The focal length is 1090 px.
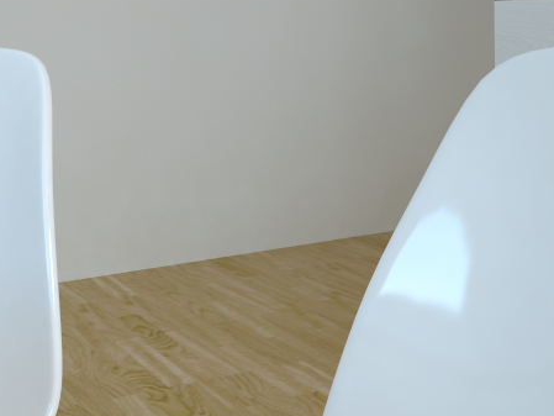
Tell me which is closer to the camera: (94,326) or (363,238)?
(94,326)

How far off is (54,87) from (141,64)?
323 mm

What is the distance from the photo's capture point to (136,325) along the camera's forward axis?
129 inches

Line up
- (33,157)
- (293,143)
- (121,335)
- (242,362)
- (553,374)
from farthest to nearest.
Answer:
(293,143) > (121,335) > (242,362) > (33,157) > (553,374)

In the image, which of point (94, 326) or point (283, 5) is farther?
point (283, 5)

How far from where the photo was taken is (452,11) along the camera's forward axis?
439cm

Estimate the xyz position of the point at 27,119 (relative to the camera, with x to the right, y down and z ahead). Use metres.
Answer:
(-0.28, -0.10, 1.23)

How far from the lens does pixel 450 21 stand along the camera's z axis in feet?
14.4

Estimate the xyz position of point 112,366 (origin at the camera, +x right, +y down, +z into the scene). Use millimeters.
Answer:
(-441, 425, 2907)

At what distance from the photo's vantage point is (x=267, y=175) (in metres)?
4.14

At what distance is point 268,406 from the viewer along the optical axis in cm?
256

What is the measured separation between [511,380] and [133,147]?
11.0 ft

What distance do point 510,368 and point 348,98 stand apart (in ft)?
12.0

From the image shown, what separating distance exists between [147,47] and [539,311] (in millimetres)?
3357

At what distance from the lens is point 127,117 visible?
3867mm

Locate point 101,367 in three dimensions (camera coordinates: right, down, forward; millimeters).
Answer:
(-471, 428, 2900)

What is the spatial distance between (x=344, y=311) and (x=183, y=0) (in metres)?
1.32

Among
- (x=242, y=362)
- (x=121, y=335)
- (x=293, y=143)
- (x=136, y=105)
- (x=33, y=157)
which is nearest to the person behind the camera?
(x=33, y=157)

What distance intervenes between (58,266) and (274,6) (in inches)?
48.6

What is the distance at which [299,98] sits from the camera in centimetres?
415

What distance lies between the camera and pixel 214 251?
4.09 m

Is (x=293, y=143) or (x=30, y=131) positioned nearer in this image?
(x=30, y=131)

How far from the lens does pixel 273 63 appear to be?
408cm
